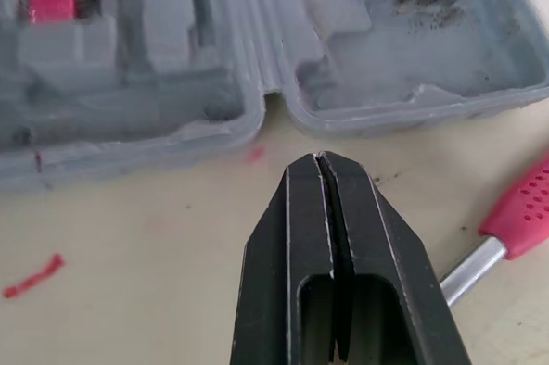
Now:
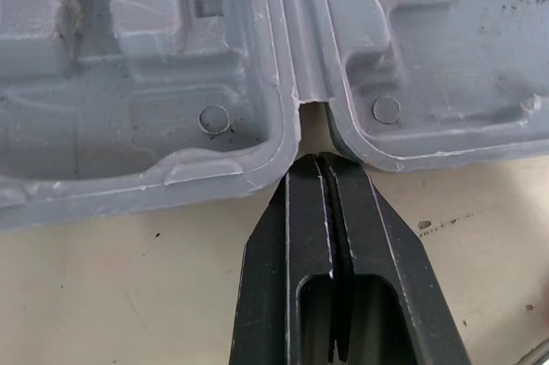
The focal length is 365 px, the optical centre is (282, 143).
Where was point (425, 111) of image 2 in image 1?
[357, 100]
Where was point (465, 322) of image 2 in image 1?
hidden
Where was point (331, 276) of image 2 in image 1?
on the gripper
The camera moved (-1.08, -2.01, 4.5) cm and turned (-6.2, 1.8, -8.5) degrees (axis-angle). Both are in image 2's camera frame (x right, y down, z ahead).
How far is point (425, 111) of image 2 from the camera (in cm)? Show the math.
In image 1: (357, 100)
Lens distortion: small
With the camera's turn undone = (357, 100) rotated by (6.2, -1.8, 8.5) degrees = (355, 71)
Shift in x = 355 - 425 = -70 px
Pixels from centre = 355 - 282 = 73 px
Depth = (focal length · move right - pixels from centre · move ahead) / shift = (365 · (-1.08) - 73 · 4.5) / (-70) = (-394.2 - 328.5) / (-70) = -722.7 / (-70) = 10.3 cm
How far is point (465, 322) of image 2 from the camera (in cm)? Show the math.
In image 1: hidden, so can't triangulate
Depth ≈ 9.8 cm
